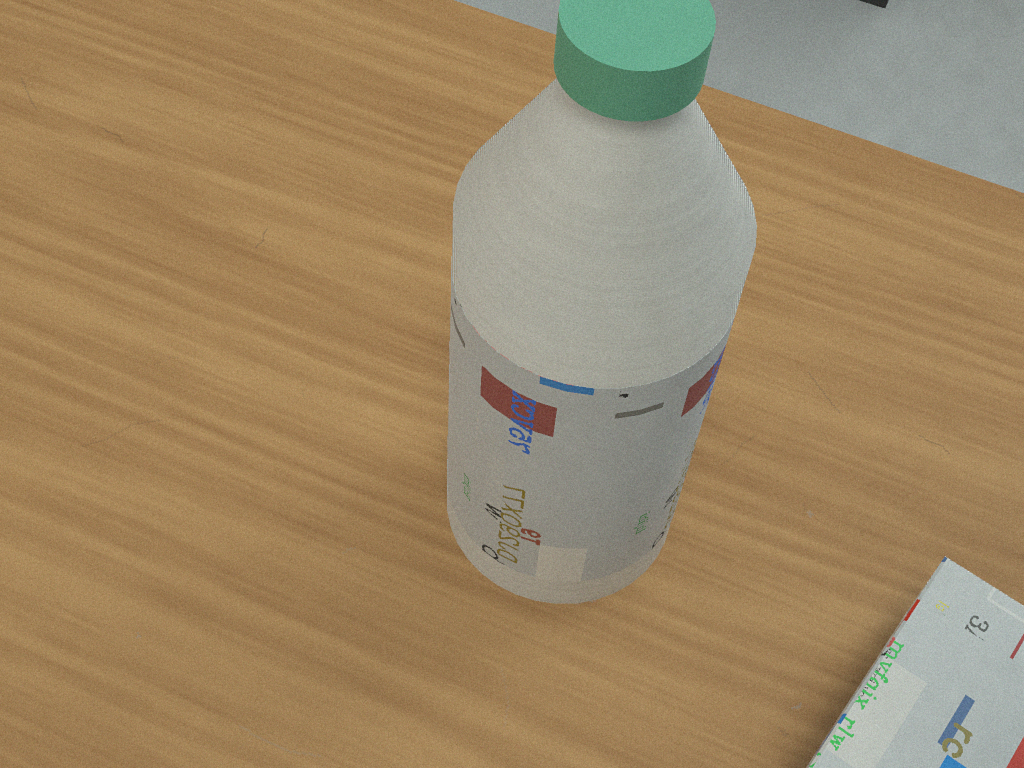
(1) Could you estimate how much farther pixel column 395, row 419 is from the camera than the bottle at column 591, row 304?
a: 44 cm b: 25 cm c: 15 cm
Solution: c
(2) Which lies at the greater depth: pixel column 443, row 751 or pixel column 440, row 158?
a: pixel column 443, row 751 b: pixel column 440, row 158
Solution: b
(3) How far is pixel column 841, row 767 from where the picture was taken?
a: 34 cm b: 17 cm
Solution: a
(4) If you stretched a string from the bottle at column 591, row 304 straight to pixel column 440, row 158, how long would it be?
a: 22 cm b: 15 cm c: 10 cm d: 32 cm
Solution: a
